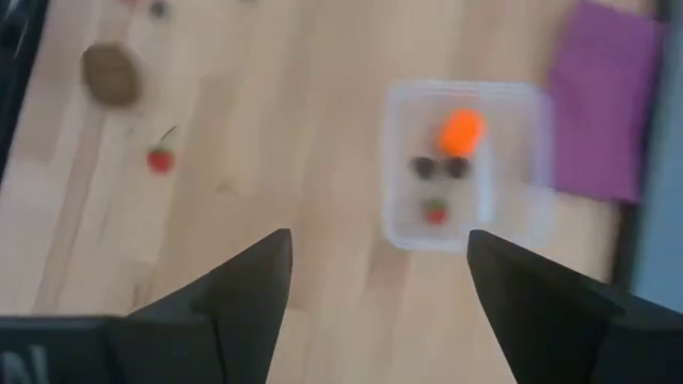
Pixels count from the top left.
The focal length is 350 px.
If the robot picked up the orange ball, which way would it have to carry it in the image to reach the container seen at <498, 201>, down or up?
Down.
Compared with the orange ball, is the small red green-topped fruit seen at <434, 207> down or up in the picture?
Down.
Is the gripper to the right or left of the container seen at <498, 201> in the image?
Left.
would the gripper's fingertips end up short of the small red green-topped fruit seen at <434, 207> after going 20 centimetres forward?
Yes.
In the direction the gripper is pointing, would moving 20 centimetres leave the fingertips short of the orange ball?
Yes.
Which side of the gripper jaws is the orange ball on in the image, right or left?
Right.
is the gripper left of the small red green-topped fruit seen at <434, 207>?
Yes.
